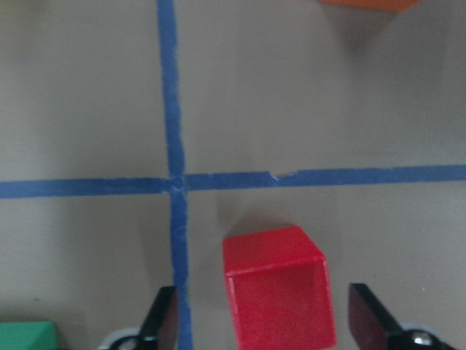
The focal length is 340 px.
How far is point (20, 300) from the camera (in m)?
0.20
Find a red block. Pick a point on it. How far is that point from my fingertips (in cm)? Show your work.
Where the fingertips would meet: at (261, 297), depth ≈ 16.0 cm
Red block: at (277, 282), depth ≈ 16.2 cm
Forward = object depth − fingertip depth = 16.2 − 16.0 = 0.2 cm
Right of the fingertips ≈ 0.8 cm
Down from the fingertips ≈ -0.7 cm
Total distance = √(forward² + right² + down²) = √(0.2² + 0.8² + (-0.7)²) = 1.1 cm
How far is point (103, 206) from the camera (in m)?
0.20
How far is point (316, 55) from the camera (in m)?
0.19
